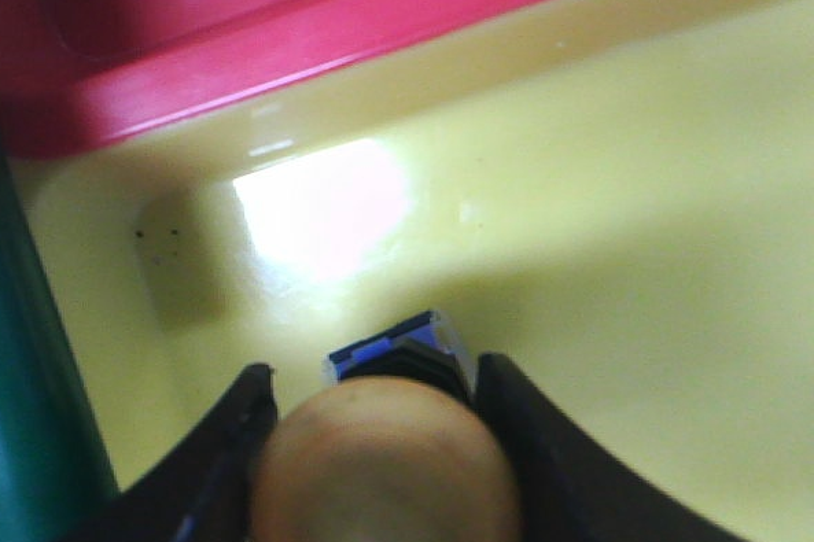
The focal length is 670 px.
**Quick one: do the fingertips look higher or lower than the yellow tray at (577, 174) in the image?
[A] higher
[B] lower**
[B]

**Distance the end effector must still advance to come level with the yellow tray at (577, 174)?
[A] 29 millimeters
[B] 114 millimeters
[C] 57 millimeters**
[C]

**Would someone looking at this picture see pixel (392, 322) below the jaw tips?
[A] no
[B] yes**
[A]

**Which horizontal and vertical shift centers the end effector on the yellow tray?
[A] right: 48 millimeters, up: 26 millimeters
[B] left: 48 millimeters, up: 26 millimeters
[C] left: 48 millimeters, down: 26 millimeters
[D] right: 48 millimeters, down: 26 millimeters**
[A]

